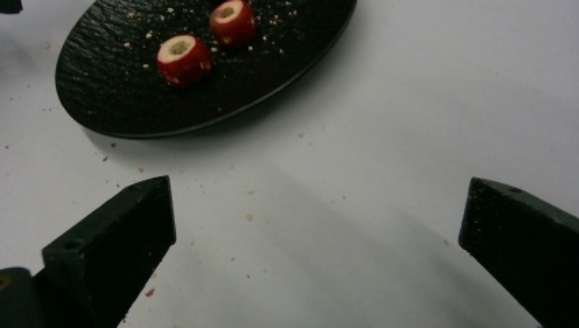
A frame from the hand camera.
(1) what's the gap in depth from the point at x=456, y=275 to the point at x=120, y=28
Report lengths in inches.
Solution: 4.6 inches
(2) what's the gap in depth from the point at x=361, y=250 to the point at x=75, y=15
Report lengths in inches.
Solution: 6.4 inches
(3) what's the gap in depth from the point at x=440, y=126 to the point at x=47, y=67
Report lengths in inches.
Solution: 4.2 inches
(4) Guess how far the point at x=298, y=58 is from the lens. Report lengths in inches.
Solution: 6.2 inches
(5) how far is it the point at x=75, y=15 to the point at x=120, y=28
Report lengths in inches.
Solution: 4.1 inches
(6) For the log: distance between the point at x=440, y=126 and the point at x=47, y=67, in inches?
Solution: 11.9 inches
